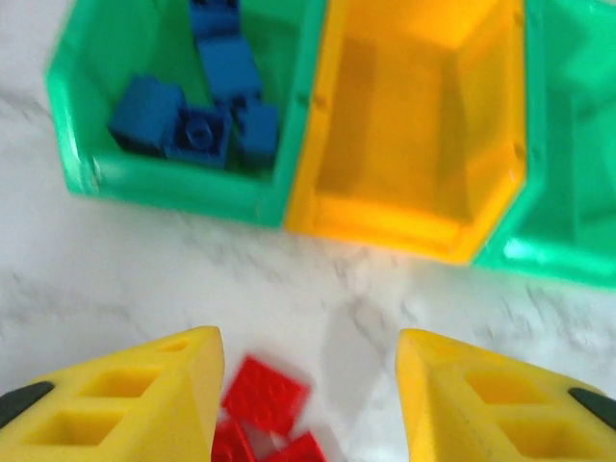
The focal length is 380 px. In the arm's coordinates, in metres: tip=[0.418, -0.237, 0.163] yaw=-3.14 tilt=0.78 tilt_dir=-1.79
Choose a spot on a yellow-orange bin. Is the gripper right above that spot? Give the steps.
Yellow-orange bin: pixel (424, 217)
Where the gripper would land: (259, 330)
Error right in the image ≈ 0.090 m
Error up in the image ≈ 0.068 m
Image right, in the arm's axes = (cos(yaw), sin(yaw)) = (cos(-3.14), sin(-3.14)) = (-1.000, -0.002)
Image up, in the arm's axes = (-sin(yaw), cos(yaw)) = (0.002, -1.000)
Move = error right * image right + error up * image up = 0.090 * (-1.000, -0.002) + 0.068 * (0.002, -1.000) = (-0.090, -0.068) m
Target = tip + move = (0.418, -0.237) + (-0.090, -0.068) = (0.328, -0.305) m
Length of the move = sqrt((-0.090)^2 + (-0.068)^2) = 0.113 m
Lined up (within 0.02 m)? 0.113 >= 0.02, so no
